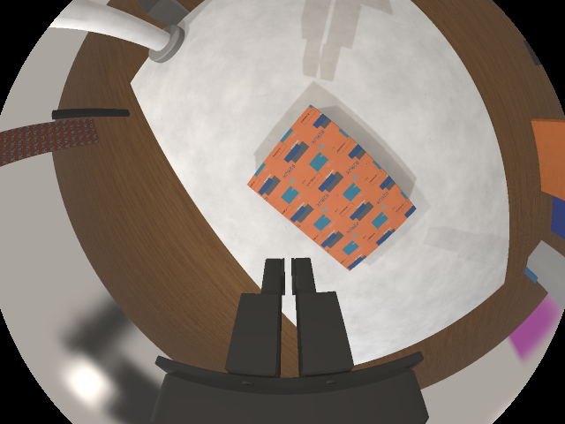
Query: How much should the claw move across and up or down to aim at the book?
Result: Right 56 millimeters, then up 33 millimeters
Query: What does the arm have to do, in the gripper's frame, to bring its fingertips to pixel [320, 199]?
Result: Right 42 millimeters, then up 19 millimeters, then forward 109 millimeters
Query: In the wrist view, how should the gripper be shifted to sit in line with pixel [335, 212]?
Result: Right 63 millimeters, then up 3 millimeters
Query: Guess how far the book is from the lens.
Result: 229 millimeters
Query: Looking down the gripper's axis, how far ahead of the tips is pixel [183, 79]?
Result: 203 millimeters
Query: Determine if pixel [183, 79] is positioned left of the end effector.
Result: Yep
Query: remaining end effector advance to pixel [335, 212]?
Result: 103 millimeters
